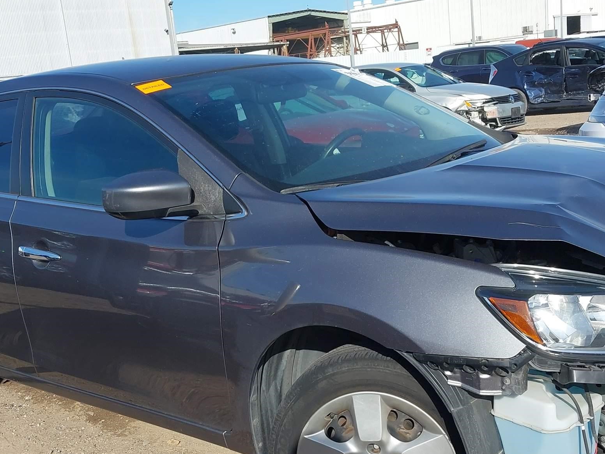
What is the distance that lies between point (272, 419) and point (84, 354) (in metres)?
0.96

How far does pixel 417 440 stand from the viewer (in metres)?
2.39

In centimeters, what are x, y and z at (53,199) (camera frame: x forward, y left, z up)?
(333, 110, 12)

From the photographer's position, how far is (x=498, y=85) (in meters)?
16.8

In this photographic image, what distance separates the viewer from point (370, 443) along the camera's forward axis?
246 centimetres

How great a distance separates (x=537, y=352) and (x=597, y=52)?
15.7m

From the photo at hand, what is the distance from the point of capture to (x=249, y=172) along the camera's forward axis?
9.29 ft

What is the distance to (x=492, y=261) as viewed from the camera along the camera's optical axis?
8.14 ft

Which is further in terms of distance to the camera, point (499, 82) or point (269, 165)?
point (499, 82)

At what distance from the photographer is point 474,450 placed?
2.28m

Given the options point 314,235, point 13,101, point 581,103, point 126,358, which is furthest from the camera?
point 581,103

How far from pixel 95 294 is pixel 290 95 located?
1.24 metres

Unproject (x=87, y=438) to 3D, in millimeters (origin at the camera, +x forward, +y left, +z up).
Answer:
(3891, 1130, -1110)

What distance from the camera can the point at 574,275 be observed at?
2.29 m

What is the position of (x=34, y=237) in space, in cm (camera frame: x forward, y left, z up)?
(332, 118, -5)

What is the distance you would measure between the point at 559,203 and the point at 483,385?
0.63 meters

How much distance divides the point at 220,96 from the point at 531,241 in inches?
60.4

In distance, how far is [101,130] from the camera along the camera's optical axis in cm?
326

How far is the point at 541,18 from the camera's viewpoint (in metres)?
51.9

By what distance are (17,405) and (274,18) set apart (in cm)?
4866

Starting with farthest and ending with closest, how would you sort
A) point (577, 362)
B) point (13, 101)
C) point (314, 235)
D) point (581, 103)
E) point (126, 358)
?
1. point (581, 103)
2. point (13, 101)
3. point (126, 358)
4. point (314, 235)
5. point (577, 362)

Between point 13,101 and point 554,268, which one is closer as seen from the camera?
point 554,268

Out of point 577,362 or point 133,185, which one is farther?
point 133,185
